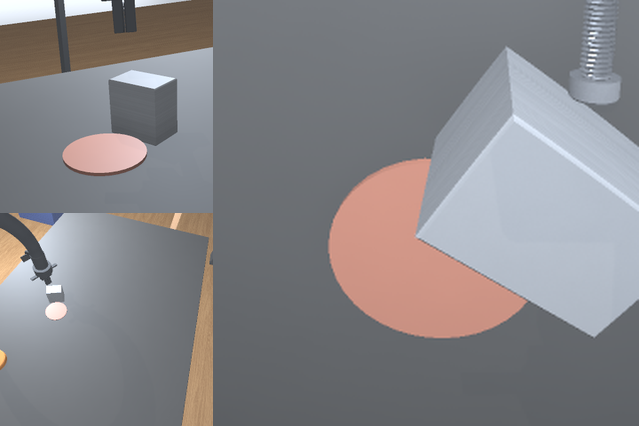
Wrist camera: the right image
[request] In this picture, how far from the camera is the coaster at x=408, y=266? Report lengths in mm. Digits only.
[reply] 242
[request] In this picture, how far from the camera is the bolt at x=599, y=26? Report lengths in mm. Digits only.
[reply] 168
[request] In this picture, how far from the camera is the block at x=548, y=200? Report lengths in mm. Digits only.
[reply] 140
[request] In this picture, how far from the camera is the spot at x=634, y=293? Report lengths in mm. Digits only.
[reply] 153
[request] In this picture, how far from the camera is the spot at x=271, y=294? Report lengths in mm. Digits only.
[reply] 264
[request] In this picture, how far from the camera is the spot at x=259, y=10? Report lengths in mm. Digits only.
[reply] 190
